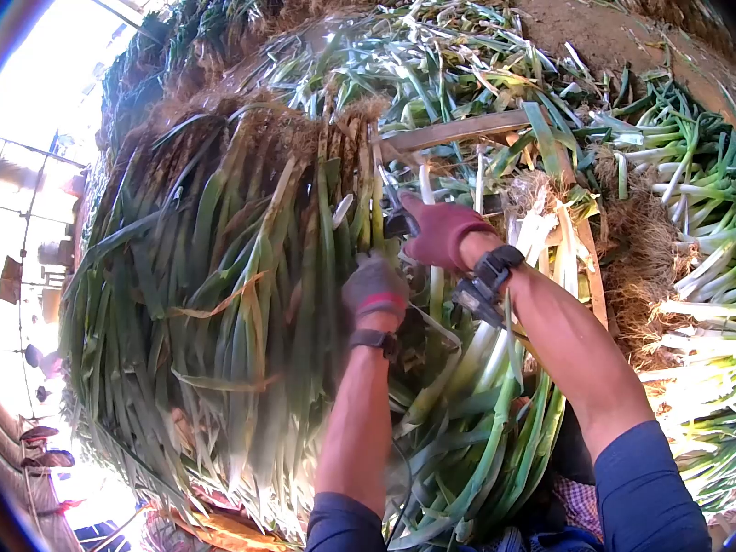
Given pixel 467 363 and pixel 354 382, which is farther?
pixel 467 363

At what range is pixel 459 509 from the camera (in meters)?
0.24

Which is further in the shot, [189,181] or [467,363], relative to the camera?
[189,181]

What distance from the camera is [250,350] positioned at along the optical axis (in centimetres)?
35.9

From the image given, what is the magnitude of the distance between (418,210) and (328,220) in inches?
6.41

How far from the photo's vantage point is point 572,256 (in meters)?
0.36

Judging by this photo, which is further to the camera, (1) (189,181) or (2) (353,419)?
(1) (189,181)

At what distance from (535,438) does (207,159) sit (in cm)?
75.5

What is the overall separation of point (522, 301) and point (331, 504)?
276 mm

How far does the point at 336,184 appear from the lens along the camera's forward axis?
19.75 inches

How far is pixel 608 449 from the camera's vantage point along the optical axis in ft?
0.44

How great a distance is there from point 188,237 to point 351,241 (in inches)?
11.37

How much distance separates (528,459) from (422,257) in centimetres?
30.2

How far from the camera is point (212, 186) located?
41.6cm

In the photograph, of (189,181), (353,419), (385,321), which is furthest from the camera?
(189,181)

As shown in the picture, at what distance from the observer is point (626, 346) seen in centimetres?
47.7

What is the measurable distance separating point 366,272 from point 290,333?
5.80 inches

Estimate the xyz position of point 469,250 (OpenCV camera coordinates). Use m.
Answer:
(0.105, -0.027, 0.278)

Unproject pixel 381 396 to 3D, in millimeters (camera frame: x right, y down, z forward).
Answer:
(15, 144, 315)

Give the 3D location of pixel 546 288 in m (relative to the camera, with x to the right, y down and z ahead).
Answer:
(0.167, 0.011, 0.226)

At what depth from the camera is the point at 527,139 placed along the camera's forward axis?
46.4 centimetres

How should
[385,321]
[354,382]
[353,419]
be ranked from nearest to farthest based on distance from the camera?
[353,419]
[354,382]
[385,321]

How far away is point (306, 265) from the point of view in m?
0.46
